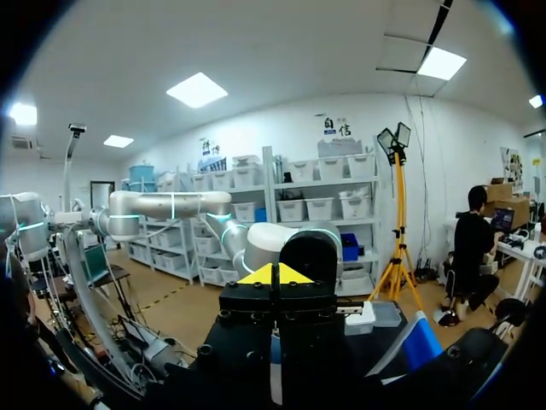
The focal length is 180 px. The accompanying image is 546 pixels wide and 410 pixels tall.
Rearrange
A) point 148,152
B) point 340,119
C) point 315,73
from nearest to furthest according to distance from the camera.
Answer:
point 315,73 < point 340,119 < point 148,152

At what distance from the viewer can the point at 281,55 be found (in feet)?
4.583

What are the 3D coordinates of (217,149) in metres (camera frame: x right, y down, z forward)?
(-0.967, -0.819, 2.745)

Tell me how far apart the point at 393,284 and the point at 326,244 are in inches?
73.98

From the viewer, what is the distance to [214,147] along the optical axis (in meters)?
2.761

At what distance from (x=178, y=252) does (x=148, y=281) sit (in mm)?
854

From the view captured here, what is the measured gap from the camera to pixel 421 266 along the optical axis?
1.817 m

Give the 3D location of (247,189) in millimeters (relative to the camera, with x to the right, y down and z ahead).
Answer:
(-323, -115, 2009)

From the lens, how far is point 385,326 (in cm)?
41.6

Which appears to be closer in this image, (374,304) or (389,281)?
(374,304)

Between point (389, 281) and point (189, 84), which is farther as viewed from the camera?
point (389, 281)

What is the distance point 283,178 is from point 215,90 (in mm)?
1435

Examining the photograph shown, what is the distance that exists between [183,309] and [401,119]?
12.322ft

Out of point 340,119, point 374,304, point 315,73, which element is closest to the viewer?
point 374,304

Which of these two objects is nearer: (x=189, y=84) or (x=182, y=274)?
(x=189, y=84)

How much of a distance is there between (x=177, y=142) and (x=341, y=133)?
2.981 metres

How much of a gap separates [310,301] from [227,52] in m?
1.943

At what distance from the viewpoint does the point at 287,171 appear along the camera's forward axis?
2.314 m

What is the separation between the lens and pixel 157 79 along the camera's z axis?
4.485ft

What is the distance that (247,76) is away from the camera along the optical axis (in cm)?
172.2

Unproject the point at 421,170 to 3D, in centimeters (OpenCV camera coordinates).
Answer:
(195.4, -39.1, 183.4)

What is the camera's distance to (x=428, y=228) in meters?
1.794

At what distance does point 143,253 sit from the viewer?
112.71 inches
